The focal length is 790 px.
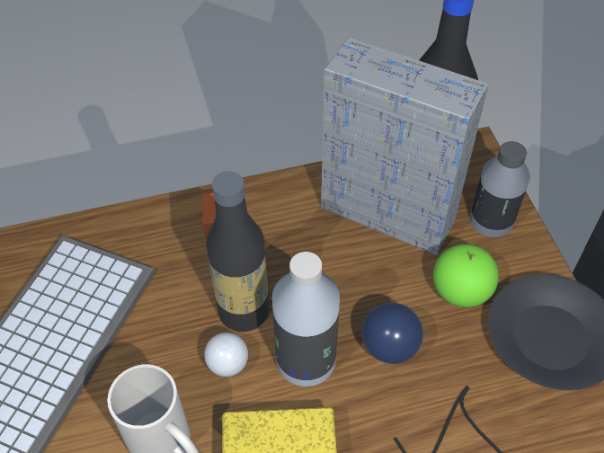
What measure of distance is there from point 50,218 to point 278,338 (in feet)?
1.239

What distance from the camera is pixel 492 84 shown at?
2.300 m

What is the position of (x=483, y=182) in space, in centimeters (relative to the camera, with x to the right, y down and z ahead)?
(21.2, -5.2, 93.0)

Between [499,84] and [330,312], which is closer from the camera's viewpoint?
[330,312]

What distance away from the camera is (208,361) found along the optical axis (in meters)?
0.845

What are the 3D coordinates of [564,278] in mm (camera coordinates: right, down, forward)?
(304, 60, 922)

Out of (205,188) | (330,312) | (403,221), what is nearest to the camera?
(330,312)

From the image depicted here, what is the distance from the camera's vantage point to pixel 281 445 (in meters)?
0.784

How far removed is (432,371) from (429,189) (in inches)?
7.97

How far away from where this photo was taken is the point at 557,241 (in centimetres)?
196.5

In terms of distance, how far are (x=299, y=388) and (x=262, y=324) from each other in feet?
0.300

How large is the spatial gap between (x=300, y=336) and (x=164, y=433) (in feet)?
0.525

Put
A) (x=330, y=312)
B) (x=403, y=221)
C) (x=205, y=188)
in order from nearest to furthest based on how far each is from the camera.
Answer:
1. (x=330, y=312)
2. (x=403, y=221)
3. (x=205, y=188)

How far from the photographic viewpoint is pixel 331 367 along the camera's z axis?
858 mm

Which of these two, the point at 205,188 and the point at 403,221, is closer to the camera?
the point at 403,221

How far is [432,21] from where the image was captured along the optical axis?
8.107 ft

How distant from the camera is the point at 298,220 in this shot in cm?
100.0

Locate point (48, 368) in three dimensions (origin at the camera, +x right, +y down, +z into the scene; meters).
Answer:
(-0.279, 0.157, 0.858)

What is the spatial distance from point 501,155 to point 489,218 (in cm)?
9.5

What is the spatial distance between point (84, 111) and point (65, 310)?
1451mm

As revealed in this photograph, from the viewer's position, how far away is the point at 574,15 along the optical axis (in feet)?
8.138

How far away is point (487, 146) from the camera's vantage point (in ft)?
3.525
